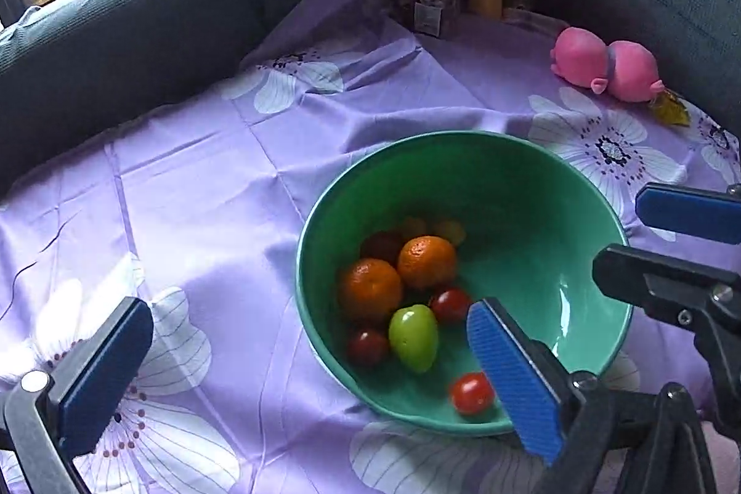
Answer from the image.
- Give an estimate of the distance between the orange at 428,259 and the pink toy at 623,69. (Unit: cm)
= 43.3
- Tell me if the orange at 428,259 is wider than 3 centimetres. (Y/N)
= Y.
